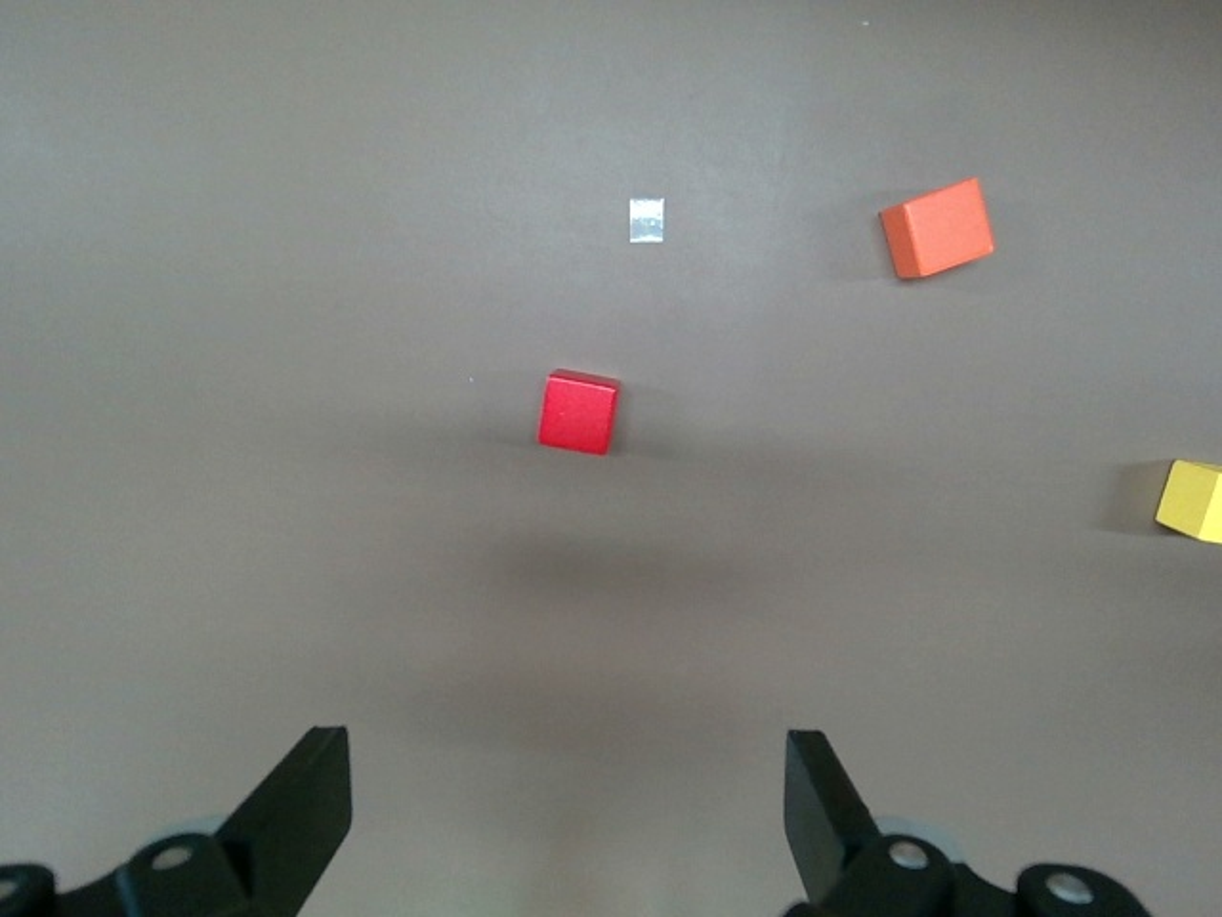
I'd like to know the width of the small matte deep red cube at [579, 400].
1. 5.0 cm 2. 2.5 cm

1.

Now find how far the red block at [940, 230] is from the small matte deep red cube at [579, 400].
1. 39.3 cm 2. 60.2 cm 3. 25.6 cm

3.

